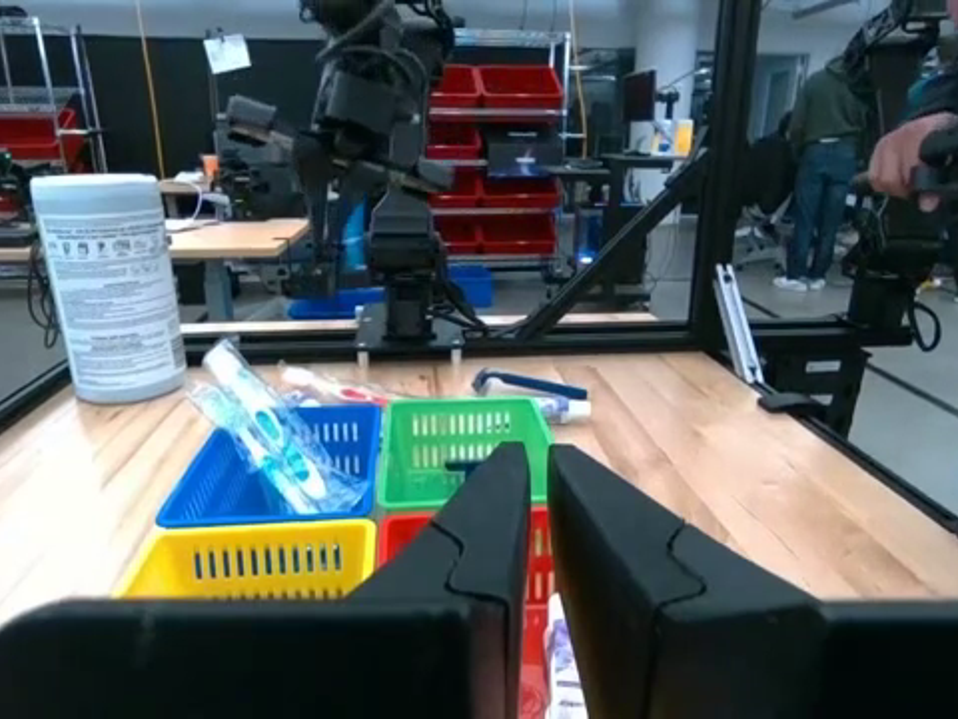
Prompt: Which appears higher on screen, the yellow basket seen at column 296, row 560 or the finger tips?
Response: The finger tips are higher in the photo.

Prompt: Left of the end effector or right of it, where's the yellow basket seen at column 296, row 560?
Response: That's left.

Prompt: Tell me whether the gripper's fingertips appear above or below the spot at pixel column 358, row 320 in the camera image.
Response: In the camera image, the gripper's fingertips are below the spot at pixel column 358, row 320.

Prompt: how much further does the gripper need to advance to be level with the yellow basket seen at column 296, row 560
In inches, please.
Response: 7.2 in from the fingertips.

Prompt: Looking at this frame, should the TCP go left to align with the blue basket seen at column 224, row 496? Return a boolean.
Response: True

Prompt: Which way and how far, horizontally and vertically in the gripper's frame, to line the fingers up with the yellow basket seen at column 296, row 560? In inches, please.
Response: Go 4.2 in left and 6.0 in down.

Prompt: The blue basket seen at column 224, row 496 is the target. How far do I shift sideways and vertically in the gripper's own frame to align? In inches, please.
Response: Shift 6.7 in left and 6.2 in down.

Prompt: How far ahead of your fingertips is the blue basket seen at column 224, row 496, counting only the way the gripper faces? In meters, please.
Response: That'd be 0.254 m.

